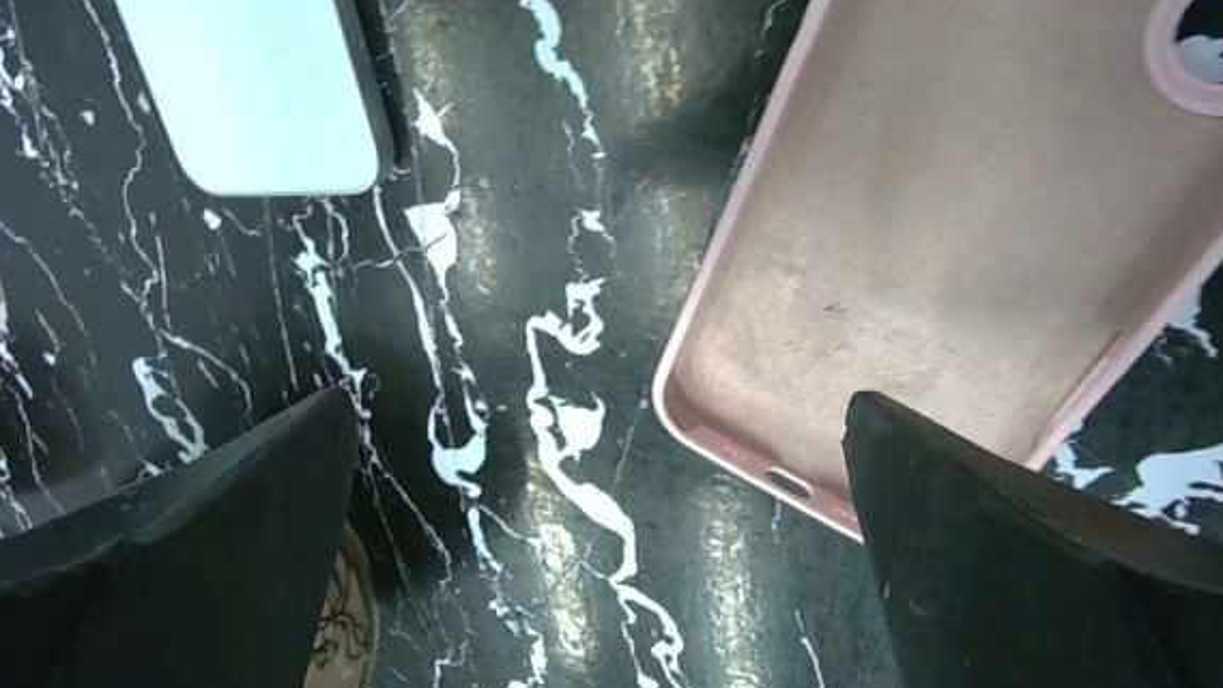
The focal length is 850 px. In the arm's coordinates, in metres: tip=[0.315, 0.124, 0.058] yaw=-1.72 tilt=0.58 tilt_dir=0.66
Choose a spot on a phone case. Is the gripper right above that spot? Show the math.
Phone case: at (1022, 136)
Spot straight below the gripper: (674, 315)
Gap right in the picture: about 0.059 m
Gap up in the picture: about 0.044 m
Picture right, in the arm's axes = (cos(yaw), sin(yaw)) = (cos(-1.72), sin(-1.72)) = (-0.149, -0.989)
Picture up, in the arm's axes = (-sin(yaw), cos(yaw)) = (0.989, -0.149)
Move = gap right * picture right + gap up * picture up = 0.059 * (-0.149, -0.989) + 0.044 * (0.989, -0.149) = (0.035, -0.065) m
Target = tip + move = (0.315, 0.124) + (0.035, -0.065) = (0.350, 0.059) m
Length of the move = sqrt(0.035^2 + (-0.065)^2) = 0.074 m
Lined up (within 0.02 m)? 0.074 >= 0.02, so no
